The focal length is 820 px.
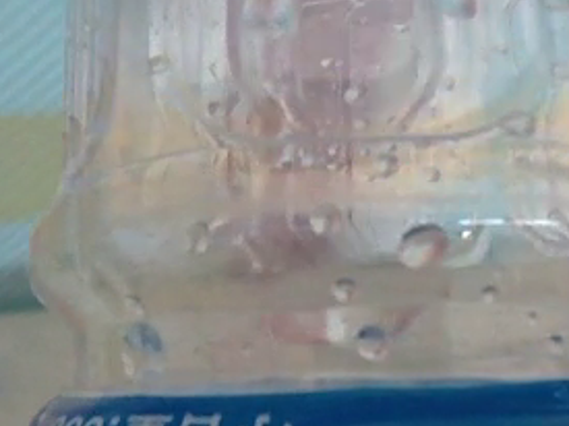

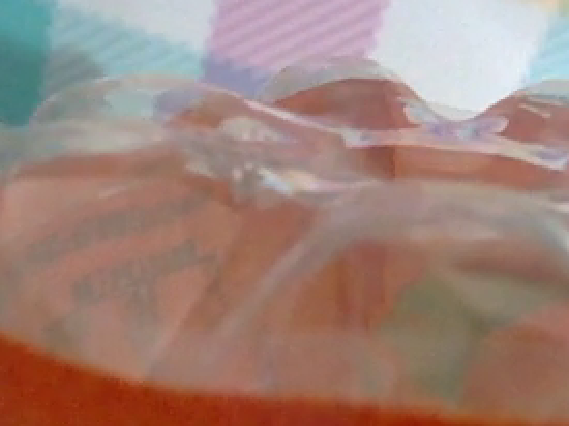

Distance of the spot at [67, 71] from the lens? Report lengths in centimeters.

approximately 49.0 centimeters

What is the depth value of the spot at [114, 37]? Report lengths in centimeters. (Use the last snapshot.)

approximately 47.6 centimeters

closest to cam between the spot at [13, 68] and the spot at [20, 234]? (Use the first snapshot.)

the spot at [13, 68]

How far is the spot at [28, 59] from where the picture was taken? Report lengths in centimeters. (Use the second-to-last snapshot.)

approximately 47.5 centimeters

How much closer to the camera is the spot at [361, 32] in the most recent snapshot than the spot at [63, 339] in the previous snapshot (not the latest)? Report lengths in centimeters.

13.3 centimeters

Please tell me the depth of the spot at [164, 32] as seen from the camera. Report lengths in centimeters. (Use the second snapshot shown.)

approximately 46.9 centimeters

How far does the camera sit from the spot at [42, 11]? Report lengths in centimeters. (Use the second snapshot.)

approximately 47.4 centimeters

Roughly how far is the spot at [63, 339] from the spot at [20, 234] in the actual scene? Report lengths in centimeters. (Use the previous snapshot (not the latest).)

approximately 8.1 centimeters

